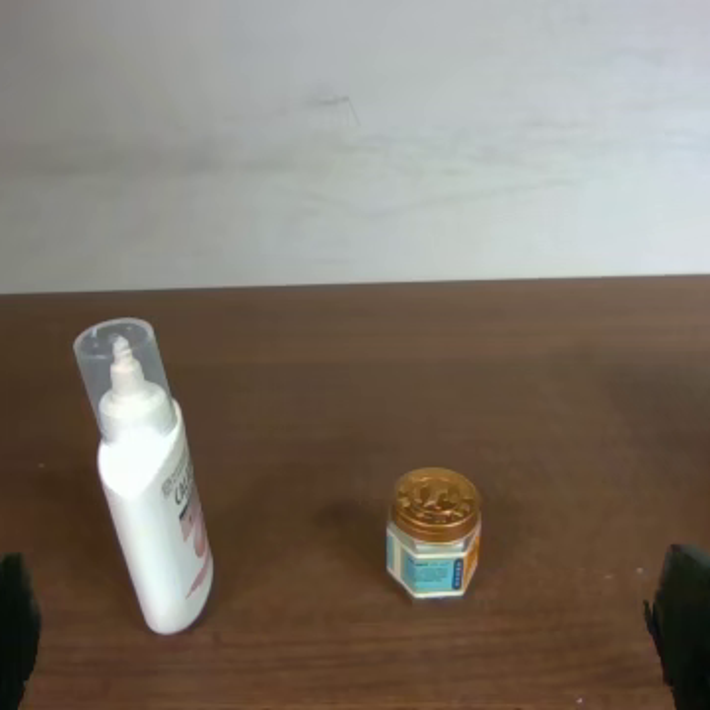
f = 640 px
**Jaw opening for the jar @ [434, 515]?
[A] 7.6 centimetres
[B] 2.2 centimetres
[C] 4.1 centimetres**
[C] 4.1 centimetres

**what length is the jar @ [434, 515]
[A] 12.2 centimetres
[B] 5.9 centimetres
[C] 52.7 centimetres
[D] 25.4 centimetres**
[B] 5.9 centimetres

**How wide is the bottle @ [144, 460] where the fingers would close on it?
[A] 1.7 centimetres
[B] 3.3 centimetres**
[B] 3.3 centimetres

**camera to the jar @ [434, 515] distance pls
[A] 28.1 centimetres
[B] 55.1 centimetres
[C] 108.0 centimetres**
[A] 28.1 centimetres

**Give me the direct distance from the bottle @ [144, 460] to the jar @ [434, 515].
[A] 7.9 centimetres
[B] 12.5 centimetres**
[B] 12.5 centimetres

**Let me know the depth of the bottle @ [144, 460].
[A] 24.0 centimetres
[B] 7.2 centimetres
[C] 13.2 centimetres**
[A] 24.0 centimetres

